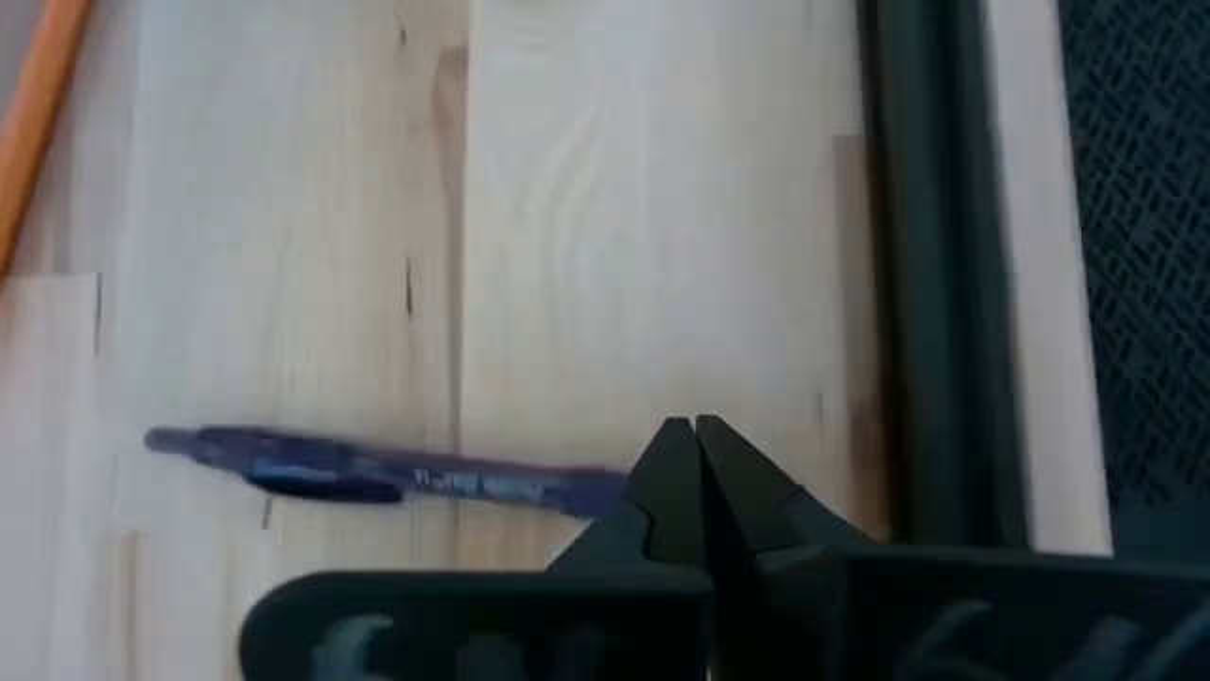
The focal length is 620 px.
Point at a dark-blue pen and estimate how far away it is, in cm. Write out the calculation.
Position in the image: (380, 475)
Edges: (380, 501), (387, 447)
Size in pixels = √((387 − 380)² + (501 − 447)²) = 54 px
Physical size ≈ 1.2 cm
Distance = focal length × physical size / size in pixels = 620 × 1.2 / 54 = 13.8 cm
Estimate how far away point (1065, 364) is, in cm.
12.0
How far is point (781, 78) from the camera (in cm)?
14.5
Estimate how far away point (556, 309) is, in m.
0.142
